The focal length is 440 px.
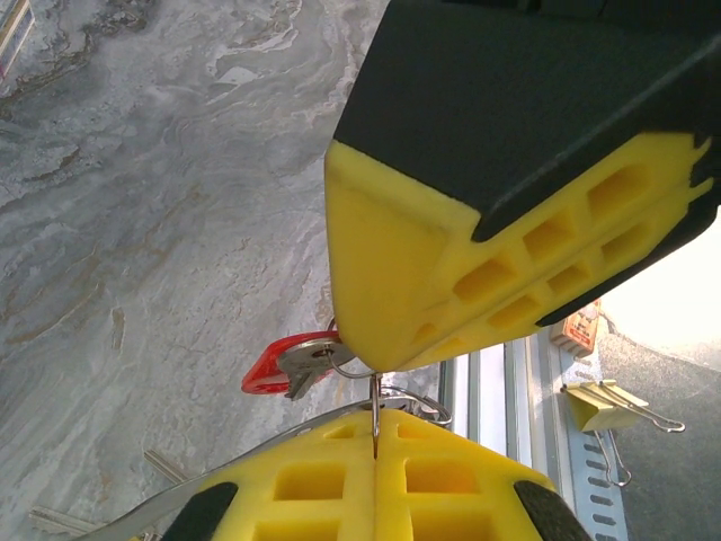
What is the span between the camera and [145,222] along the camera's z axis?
0.914 ft

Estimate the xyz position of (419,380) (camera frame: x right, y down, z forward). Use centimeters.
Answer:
(3.5, 7.1, 29.0)

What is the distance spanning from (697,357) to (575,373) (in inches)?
5.78

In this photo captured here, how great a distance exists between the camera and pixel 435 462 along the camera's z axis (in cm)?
7.1

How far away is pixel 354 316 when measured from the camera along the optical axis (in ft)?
0.271

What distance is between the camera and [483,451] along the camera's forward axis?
0.072 meters

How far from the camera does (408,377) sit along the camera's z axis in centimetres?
28.8

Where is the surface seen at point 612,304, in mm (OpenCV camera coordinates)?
(218, 30, 389)

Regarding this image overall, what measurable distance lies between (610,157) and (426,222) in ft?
0.083

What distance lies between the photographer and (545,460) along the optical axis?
0.292 metres

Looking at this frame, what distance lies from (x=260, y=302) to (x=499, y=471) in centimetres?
23.0

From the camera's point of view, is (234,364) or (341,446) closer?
(341,446)

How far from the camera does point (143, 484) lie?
212 millimetres

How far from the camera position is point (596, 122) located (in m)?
0.053

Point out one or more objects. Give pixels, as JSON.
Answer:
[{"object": "thin wire ring", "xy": [373, 397]}]

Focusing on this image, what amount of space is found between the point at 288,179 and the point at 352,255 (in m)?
0.272

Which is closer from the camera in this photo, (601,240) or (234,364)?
(601,240)

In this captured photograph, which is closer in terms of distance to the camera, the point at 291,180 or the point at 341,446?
the point at 341,446
